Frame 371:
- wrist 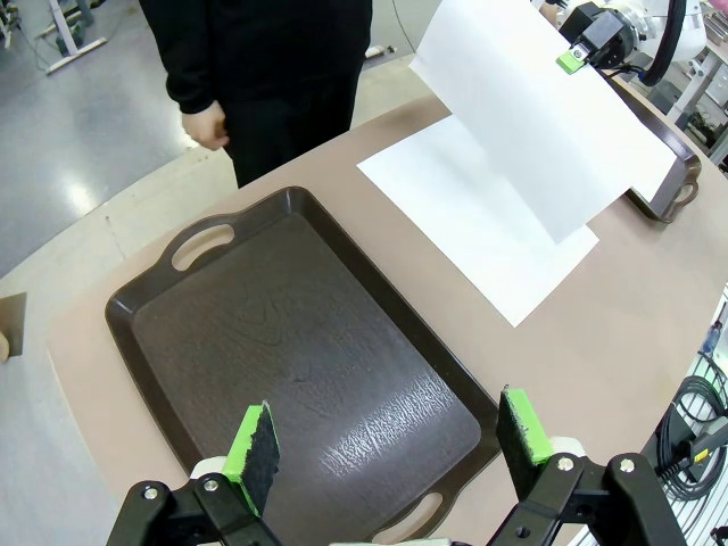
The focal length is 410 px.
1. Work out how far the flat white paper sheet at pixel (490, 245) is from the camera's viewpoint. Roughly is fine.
Its depth is about 20 inches.
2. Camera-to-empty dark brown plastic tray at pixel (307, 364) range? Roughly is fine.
Close to 17 inches.
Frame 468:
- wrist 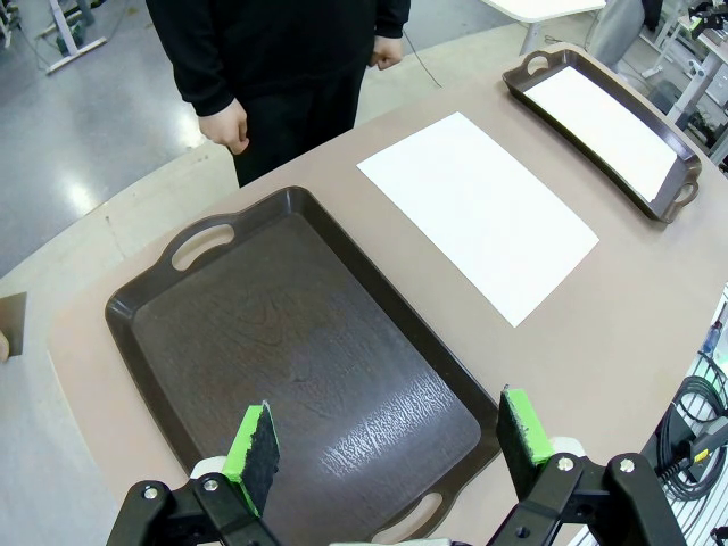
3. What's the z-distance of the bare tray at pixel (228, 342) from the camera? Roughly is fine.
About 17 inches.
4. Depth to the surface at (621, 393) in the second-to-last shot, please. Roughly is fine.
17 inches, roughly.
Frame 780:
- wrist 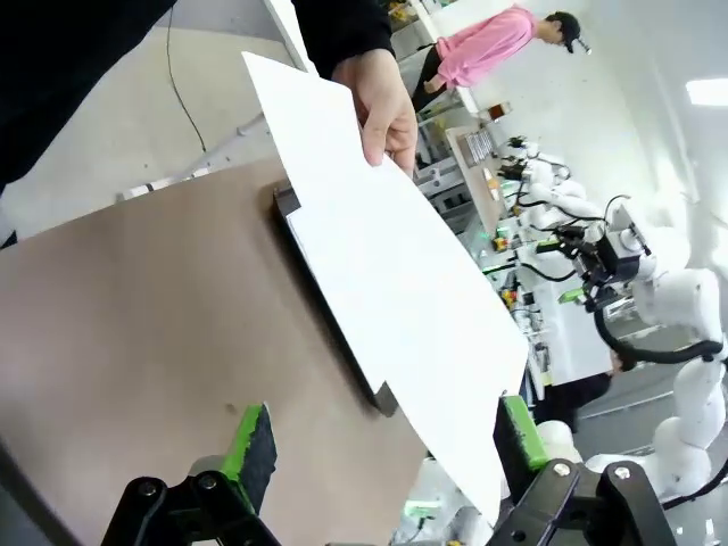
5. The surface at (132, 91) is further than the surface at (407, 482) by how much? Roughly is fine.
27 inches.
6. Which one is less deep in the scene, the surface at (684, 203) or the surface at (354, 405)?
The surface at (354, 405) is in front.
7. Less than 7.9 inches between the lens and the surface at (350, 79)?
No.
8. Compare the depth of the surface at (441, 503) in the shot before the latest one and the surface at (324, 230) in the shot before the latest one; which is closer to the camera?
The nearer one is the surface at (441, 503) in the shot before the latest one.
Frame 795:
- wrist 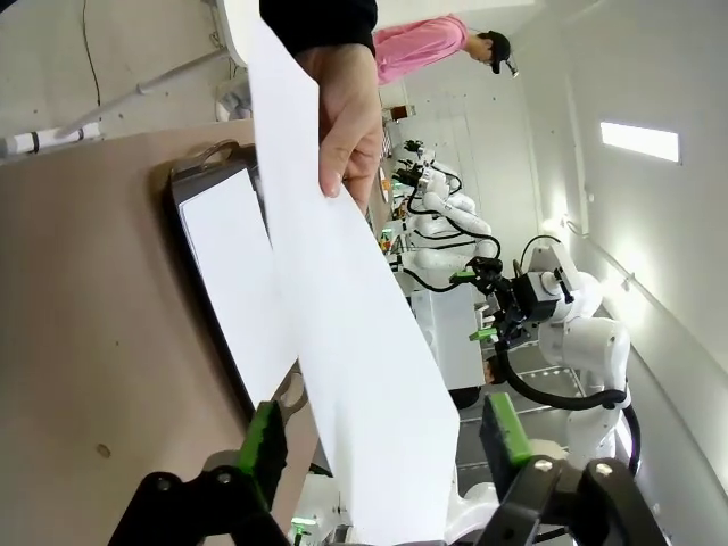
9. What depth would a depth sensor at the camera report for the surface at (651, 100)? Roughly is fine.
Looks like 85 inches.
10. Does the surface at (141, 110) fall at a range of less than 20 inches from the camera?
No.
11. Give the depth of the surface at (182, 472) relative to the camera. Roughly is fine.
Somewhere near 15 inches.
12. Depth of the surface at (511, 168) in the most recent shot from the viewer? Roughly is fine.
That's 165 inches.
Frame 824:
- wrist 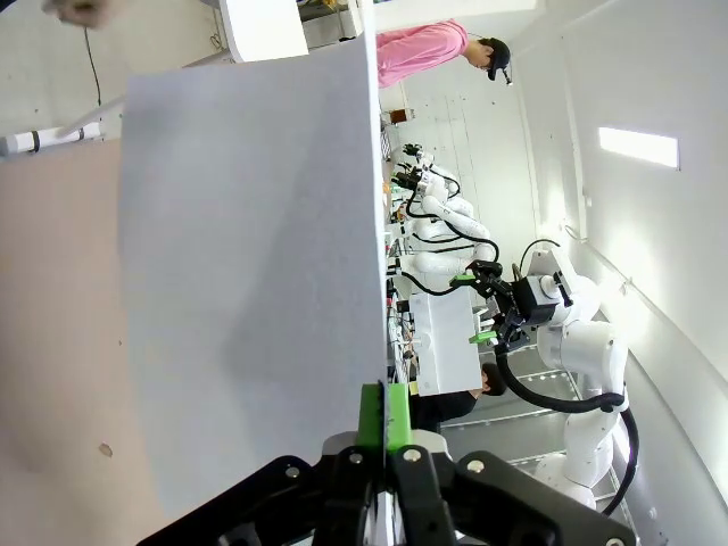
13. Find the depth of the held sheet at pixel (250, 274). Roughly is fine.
Somewhere near 7 inches.
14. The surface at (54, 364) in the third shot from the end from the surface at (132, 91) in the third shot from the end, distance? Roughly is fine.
Close to 59 inches.
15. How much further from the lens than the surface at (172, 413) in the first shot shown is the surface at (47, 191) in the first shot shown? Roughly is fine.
I'd say 45 inches.
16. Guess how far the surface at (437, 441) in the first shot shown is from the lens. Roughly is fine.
Approximately 16 inches.
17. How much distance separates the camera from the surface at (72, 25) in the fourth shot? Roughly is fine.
Close to 42 inches.
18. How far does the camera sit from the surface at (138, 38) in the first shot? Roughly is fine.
It's 81 inches away.
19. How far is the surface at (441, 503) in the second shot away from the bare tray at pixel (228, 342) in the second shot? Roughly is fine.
11 inches
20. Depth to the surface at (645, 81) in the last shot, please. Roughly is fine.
84 inches, roughly.
